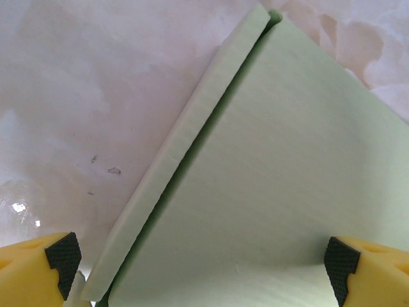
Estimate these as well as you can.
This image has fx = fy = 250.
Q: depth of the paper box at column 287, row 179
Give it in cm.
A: about 9.0 centimeters
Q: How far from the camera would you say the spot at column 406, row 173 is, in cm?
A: about 10.4 centimeters
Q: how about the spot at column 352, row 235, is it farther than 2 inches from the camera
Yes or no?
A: yes
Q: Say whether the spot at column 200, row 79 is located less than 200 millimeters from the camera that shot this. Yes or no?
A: yes
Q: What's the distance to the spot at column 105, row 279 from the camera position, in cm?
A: about 8.0 centimeters
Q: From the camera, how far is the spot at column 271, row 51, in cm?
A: about 8.0 centimeters
